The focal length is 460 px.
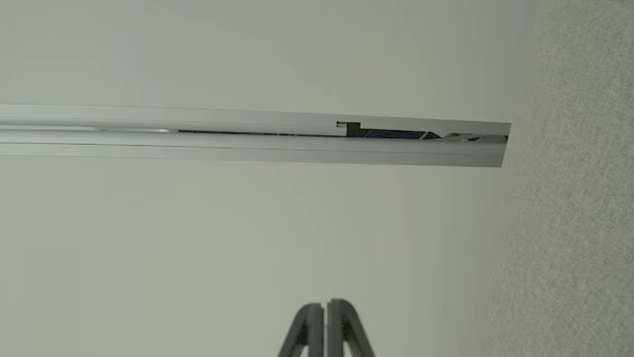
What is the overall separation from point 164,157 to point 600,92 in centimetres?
63.4

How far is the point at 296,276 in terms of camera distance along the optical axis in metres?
0.787

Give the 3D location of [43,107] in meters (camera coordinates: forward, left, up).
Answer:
(0.746, 0.422, 0.106)

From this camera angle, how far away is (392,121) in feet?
2.317

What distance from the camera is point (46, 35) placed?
71.6 cm

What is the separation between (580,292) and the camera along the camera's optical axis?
9.07 inches

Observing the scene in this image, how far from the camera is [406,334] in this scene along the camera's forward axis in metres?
0.795

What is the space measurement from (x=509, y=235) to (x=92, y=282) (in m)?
0.753

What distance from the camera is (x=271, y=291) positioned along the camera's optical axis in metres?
0.801

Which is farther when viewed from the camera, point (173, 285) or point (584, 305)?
point (173, 285)

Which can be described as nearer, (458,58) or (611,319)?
(611,319)

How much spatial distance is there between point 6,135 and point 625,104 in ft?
2.719

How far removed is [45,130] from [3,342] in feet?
1.551

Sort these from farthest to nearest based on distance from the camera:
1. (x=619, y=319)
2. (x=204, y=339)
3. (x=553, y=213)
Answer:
(x=204, y=339) > (x=553, y=213) > (x=619, y=319)

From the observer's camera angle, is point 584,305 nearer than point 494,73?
Yes

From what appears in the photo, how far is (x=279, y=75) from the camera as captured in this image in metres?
0.703

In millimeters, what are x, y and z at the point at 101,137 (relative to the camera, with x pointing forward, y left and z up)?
(748, 337, 61)

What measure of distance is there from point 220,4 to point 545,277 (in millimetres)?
571

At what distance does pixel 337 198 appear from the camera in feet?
2.445

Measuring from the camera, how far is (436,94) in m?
0.691

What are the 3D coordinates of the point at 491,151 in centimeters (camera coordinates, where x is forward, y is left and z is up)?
(71.4, -26.2, 3.9)

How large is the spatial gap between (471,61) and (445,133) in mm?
101

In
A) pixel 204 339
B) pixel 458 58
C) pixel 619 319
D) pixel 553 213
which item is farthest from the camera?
pixel 204 339
